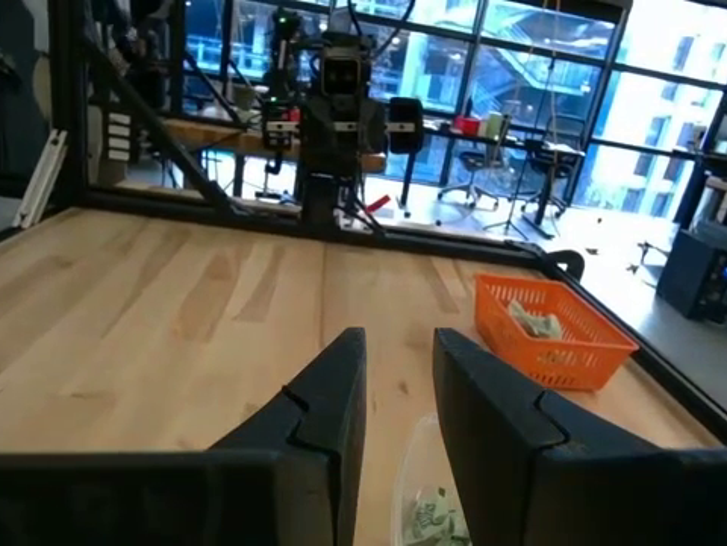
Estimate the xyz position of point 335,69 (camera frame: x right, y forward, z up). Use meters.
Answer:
(-0.032, 0.564, 0.234)

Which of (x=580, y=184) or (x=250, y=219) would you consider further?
(x=580, y=184)

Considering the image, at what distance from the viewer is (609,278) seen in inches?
144.80

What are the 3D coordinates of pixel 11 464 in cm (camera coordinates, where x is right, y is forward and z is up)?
(-2.5, 3.5, -1.4)

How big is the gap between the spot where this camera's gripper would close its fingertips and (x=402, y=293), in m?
0.507

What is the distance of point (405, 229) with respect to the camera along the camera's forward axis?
82.4 centimetres

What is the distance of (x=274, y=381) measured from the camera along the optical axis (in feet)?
1.314

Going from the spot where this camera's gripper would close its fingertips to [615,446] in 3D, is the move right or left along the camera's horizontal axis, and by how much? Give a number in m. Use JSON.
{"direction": "right", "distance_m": 0.021}

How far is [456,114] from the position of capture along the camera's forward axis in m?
4.341

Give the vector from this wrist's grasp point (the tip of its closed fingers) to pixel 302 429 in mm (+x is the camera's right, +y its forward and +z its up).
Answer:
(-19, -45, -3)

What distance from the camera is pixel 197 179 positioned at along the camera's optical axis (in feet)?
2.395

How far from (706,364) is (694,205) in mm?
1538

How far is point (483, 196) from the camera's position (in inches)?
169.02

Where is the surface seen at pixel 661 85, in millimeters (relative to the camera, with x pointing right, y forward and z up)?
(2598, 4257, 1635)

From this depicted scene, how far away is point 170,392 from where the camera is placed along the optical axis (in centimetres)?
36.7

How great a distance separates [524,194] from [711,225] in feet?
4.767

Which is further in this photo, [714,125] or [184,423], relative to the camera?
[714,125]

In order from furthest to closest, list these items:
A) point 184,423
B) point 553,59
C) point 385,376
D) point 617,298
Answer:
point 553,59 > point 617,298 > point 385,376 > point 184,423

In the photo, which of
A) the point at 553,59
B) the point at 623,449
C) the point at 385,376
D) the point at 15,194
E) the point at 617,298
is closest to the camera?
the point at 623,449

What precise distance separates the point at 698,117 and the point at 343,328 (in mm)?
5047

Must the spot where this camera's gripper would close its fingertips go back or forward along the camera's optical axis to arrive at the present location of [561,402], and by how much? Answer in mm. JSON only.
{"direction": "back", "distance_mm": 35}

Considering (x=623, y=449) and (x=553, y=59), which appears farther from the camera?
(x=553, y=59)

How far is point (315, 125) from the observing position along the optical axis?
0.564m

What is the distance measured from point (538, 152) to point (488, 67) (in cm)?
84.9

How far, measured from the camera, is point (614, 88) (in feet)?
14.016

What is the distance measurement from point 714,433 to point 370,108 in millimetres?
466

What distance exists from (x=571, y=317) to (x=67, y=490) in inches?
22.11
